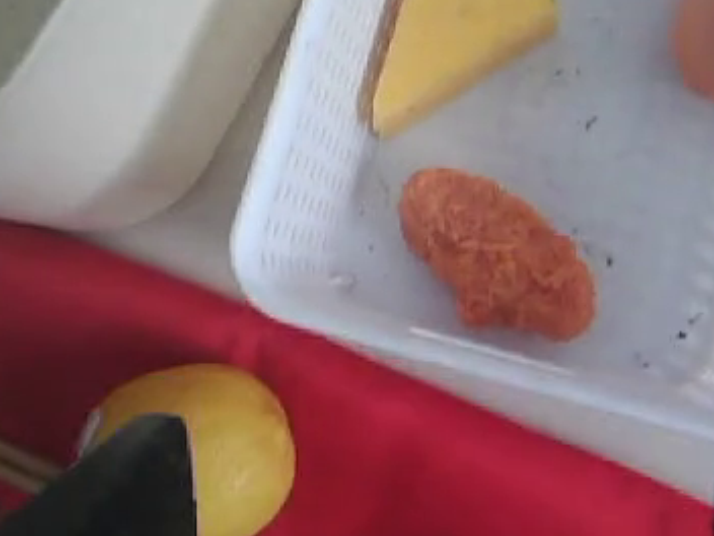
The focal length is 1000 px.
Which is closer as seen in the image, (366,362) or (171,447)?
(171,447)

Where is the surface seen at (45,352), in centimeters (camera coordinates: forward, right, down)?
(34.9, -10.3, 2.8)

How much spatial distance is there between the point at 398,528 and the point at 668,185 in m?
0.141

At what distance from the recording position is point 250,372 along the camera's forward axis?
33.2 centimetres

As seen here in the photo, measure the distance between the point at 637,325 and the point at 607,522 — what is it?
62 millimetres

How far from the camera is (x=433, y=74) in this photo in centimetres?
30.7

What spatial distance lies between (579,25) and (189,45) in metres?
0.133

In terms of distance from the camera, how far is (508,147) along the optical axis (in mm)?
331

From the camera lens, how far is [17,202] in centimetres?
27.2

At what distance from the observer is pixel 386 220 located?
338 mm

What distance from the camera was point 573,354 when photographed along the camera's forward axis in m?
0.322

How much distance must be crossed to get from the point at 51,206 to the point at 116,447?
192 mm

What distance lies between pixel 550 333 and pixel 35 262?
174 millimetres

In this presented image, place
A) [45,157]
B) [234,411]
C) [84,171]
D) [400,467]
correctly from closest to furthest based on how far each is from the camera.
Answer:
1. [45,157]
2. [84,171]
3. [234,411]
4. [400,467]

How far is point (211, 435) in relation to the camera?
291 millimetres

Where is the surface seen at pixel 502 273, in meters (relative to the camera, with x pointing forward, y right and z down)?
(0.303, 0.044, 0.002)

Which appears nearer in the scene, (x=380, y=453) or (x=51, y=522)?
(x=51, y=522)

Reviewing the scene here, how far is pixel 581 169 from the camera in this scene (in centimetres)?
32.6

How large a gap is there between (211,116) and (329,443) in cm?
11.1

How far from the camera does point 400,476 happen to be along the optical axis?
32.3 centimetres

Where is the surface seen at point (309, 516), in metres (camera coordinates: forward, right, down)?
(0.329, -0.015, 0.079)

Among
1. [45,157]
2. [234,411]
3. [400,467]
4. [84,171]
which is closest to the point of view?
[45,157]

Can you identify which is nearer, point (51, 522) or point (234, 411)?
point (51, 522)
